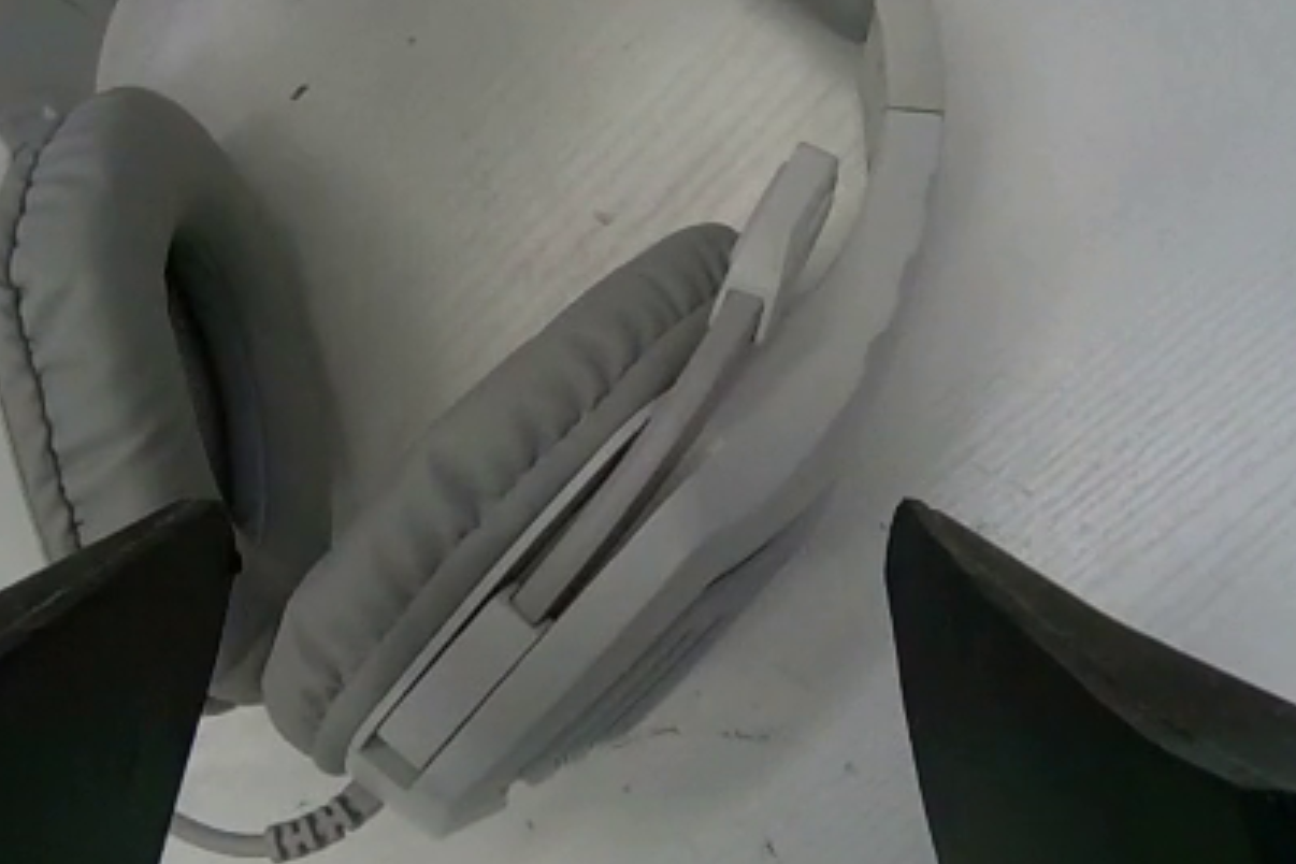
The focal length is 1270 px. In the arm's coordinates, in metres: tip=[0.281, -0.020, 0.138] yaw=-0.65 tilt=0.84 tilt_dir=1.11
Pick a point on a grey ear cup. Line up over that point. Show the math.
Grey ear cup: pixel (498, 459)
Going straight down, the gripper lands at: (609, 502)
Error right in the image ≈ -0.017 m
Error up in the image ≈ 0.006 m
Image right, in the arm's axes = (cos(yaw), sin(yaw)) = (cos(-0.65), sin(-0.65)) = (0.796, -0.605)
Image up, in the arm's axes = (-sin(yaw), cos(yaw)) = (0.605, 0.796)
Move = error right × image right + error up × image up = -0.017 × (0.796, -0.605) + 0.006 × (0.605, 0.796) = (-0.010, 0.015) m
Target = tip + move = (0.281, -0.020) + (-0.010, 0.015) = (0.271, -0.005) m
Length of the move = √((-0.010)² + 0.015²) = 0.018 m
Lined up before moving (within 0.02 m)? 0.018 < 0.02, so yes
